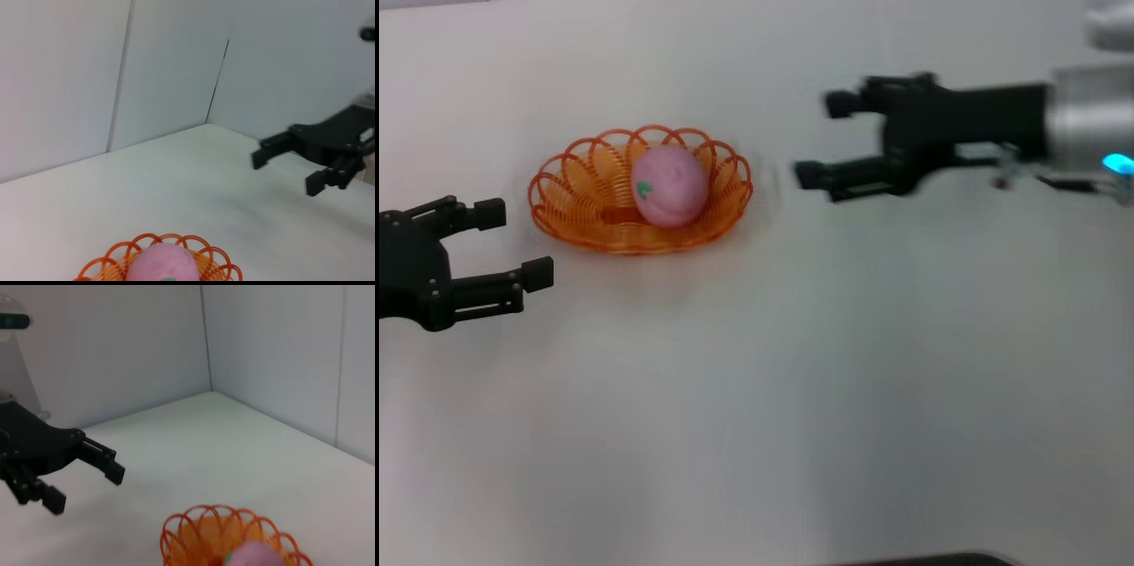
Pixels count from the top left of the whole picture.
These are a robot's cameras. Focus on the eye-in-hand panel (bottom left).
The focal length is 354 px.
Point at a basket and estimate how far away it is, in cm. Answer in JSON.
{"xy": [193, 531], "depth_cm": 39.6}
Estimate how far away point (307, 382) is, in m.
0.589
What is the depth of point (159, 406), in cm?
84.1
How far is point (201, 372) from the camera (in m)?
0.874
